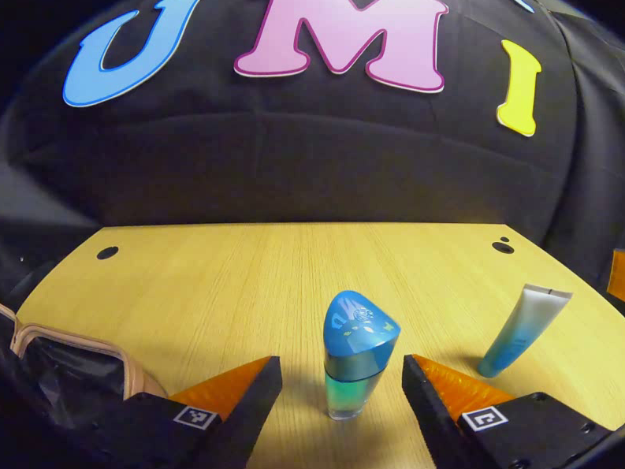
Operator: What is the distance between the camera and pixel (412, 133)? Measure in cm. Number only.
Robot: 40.6
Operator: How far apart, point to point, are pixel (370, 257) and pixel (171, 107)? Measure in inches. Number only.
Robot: 18.5
